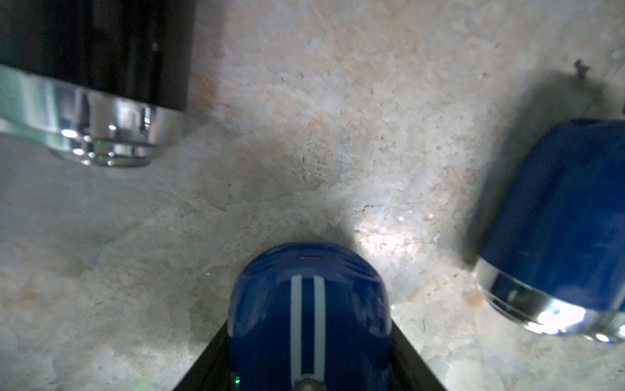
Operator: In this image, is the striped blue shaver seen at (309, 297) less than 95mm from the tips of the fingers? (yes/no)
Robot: yes
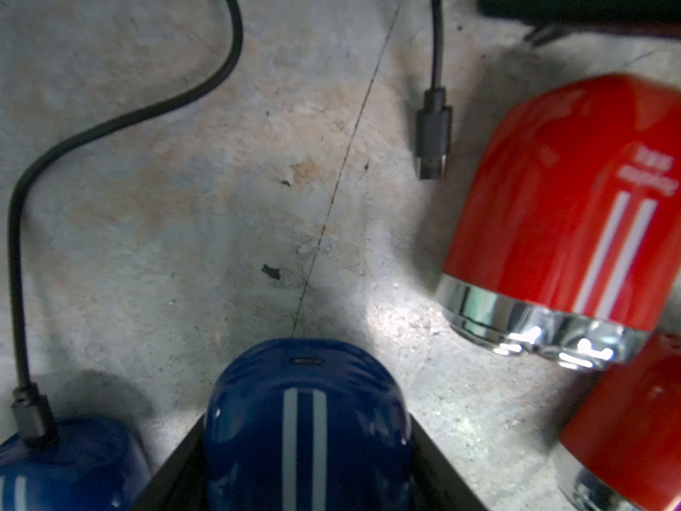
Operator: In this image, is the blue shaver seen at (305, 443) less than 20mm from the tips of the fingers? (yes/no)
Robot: no
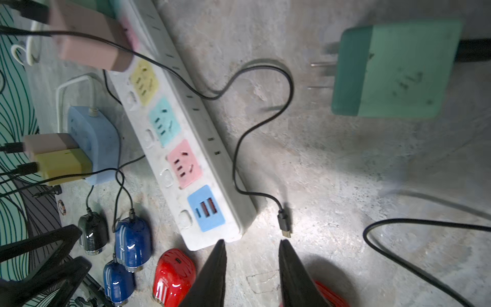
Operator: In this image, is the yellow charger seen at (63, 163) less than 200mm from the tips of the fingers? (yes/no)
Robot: no
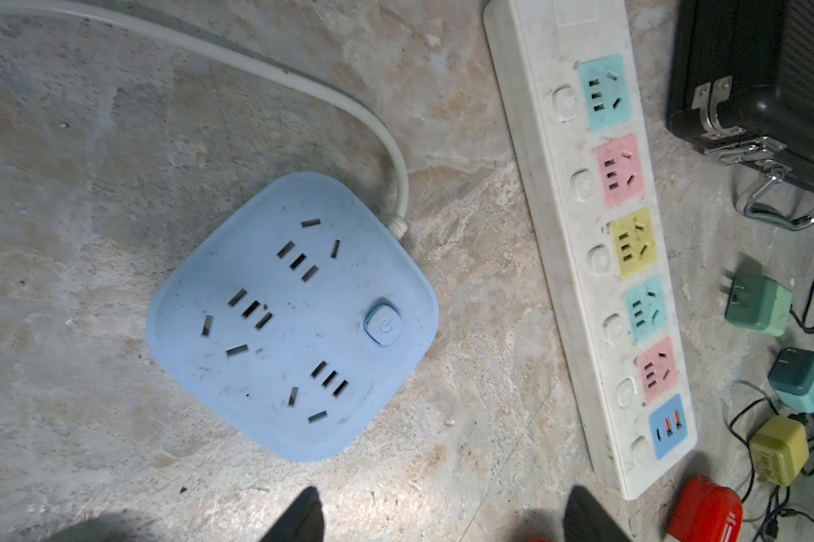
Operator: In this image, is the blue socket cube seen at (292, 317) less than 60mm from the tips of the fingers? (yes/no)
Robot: no
